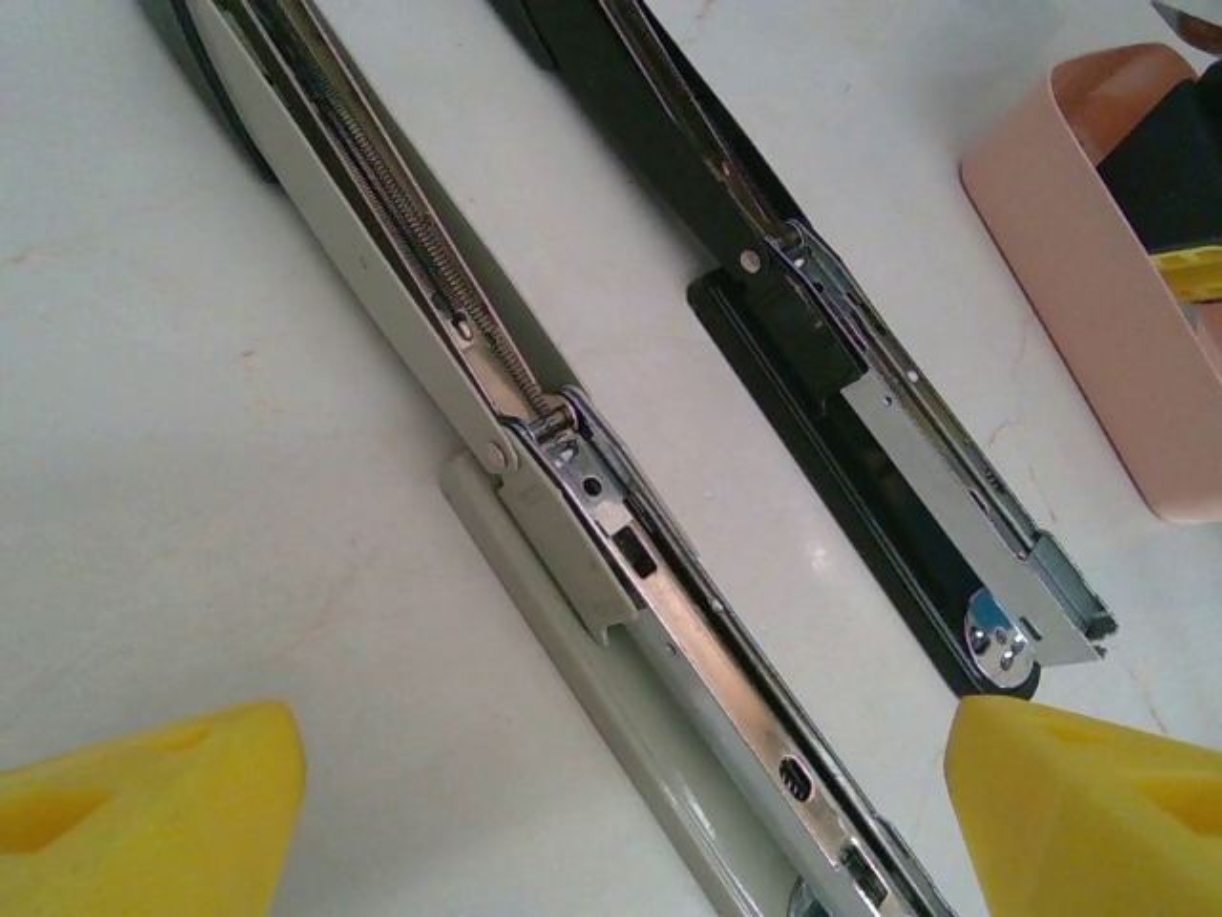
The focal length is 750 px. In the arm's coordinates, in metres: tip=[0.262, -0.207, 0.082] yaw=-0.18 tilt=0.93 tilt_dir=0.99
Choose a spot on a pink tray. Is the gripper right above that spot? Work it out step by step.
Pink tray: pixel (1148, 371)
Where the gripper would land: (469, 745)
Error right in the image ~ 0.225 m
Error up in the image ~ 0.120 m
Image right, in the arm's axes = (cos(yaw), sin(yaw)) = (cos(-0.18), sin(-0.18)) = (0.984, -0.179)
Image up, in the arm's axes = (-sin(yaw), cos(yaw)) = (0.179, 0.984)
Move = error right * image right + error up * image up = 0.225 * (0.984, -0.179) + 0.120 * (0.179, 0.984) = (0.243, 0.078) m
Goal = tip + move = (0.262, -0.207) + (0.243, 0.078) = (0.505, -0.129) m
Length of the move = sqrt(0.243**2 + 0.078**2) = 0.255 m
Lined up (within 0.02 m)? 0.255 >= 0.02, so no
